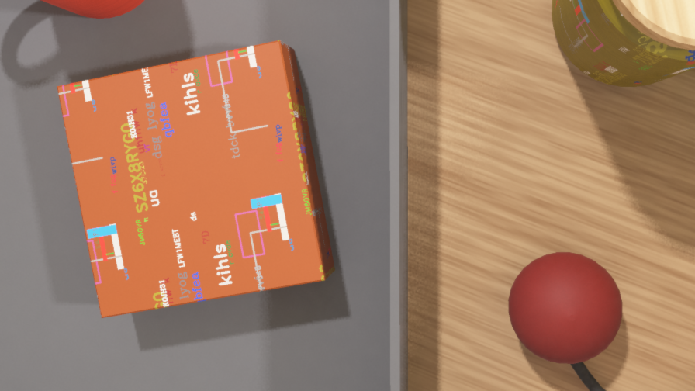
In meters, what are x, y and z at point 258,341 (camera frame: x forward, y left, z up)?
(0.486, 0.050, -0.083)

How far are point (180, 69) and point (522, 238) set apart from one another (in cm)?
20.4

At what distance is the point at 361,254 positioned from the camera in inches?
18.76

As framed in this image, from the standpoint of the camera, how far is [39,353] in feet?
1.648

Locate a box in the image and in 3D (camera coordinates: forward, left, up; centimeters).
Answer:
(197, 179), at (44.4, 7.8, 0.8)

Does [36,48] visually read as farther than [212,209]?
Yes

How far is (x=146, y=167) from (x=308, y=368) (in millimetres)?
144

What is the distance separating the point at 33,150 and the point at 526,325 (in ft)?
0.964

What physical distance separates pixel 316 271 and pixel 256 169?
61 mm

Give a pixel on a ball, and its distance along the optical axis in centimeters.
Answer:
[565, 308], 41.2 centimeters

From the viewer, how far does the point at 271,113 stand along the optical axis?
43.8 cm

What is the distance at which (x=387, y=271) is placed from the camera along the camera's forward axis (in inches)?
18.71

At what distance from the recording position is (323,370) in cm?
48.2

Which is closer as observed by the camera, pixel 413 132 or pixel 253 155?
pixel 253 155

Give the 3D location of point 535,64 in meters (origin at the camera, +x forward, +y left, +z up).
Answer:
(0.463, -0.102, 0.071)

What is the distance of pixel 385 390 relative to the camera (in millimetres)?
478

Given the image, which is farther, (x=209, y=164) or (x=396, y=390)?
(x=209, y=164)

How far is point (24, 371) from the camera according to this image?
50.4 centimetres

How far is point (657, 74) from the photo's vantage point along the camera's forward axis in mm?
385
